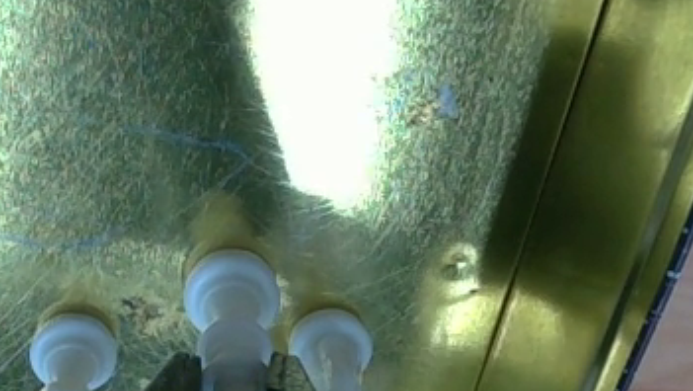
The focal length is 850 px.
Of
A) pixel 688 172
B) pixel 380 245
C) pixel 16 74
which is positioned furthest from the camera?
pixel 380 245

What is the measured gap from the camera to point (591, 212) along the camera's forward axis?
0.539 feet

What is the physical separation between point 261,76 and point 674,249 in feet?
0.26

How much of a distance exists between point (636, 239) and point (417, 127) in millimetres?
48

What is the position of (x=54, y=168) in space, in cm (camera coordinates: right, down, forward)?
(-5.7, -0.5, 16.2)

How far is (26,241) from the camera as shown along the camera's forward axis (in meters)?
0.17

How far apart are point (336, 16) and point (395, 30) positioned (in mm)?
12

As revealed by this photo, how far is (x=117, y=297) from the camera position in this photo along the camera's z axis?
0.17m

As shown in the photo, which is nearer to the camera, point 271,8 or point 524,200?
point 271,8

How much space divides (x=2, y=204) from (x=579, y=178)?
0.373 ft

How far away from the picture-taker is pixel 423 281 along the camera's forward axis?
186 mm

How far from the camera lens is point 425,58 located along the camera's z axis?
16.8cm

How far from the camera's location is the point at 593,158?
16.8 centimetres

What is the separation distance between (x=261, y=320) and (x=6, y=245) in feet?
0.18

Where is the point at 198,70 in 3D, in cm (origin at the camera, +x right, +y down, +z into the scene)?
(-2.8, -2.3, 16.0)

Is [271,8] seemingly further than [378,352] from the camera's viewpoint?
No

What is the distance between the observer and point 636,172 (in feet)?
0.49

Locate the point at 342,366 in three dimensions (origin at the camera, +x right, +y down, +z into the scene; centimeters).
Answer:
(-0.1, 3.5, 17.4)

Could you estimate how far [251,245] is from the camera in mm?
175

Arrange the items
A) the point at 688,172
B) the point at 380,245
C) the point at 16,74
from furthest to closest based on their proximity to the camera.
1. the point at 380,245
2. the point at 16,74
3. the point at 688,172

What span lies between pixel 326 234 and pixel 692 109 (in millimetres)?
73

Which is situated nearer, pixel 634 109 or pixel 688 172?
pixel 688 172

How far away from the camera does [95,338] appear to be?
0.17 m
